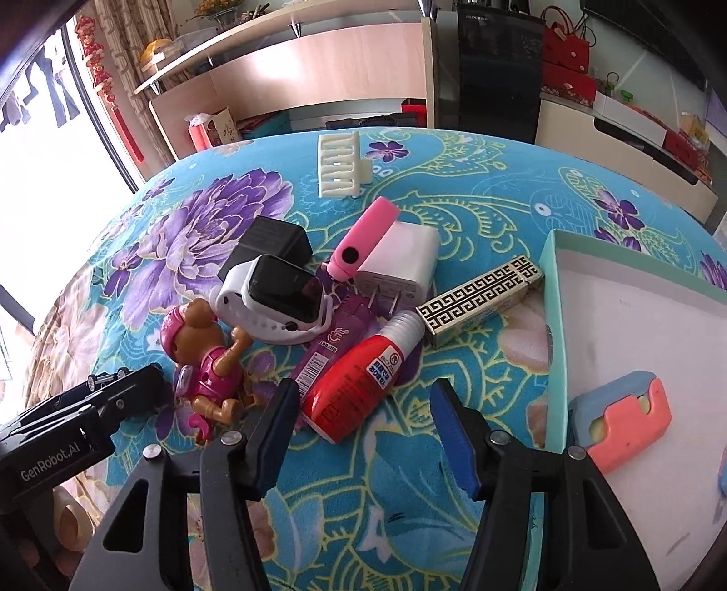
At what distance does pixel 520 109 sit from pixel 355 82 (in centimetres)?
74.9

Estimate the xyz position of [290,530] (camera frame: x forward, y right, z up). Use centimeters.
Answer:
(9.6, -3.3, -10.0)

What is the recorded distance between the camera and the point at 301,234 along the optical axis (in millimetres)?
165

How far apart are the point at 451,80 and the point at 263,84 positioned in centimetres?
94.9

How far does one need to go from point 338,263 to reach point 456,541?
143 mm

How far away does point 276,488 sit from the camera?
109 mm

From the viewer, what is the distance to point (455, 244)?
0.176m

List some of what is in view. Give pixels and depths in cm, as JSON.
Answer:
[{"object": "white smartwatch", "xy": [272, 295], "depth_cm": 12.1}, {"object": "teal-rimmed white tray", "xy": [556, 318], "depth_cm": 10.9}, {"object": "cream hair clip", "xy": [338, 166], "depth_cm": 18.1}, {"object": "red glue bottle", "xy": [359, 376], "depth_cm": 11.6}, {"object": "gold-patterned box", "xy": [481, 295], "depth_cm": 13.8}, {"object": "white charger", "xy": [400, 263], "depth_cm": 14.3}]

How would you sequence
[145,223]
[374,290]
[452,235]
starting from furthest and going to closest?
[145,223]
[452,235]
[374,290]

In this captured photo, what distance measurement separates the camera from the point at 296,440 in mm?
123

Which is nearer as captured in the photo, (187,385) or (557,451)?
(557,451)

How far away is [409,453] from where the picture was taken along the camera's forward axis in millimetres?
113

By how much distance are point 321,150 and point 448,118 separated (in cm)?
133.0

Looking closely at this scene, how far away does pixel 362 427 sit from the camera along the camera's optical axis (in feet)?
0.405

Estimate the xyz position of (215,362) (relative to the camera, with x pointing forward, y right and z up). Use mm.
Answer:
(120, -71, -24)

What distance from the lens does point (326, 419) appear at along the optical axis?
0.110 m

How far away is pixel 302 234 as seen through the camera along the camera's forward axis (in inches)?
6.52

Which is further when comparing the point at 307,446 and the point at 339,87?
the point at 339,87
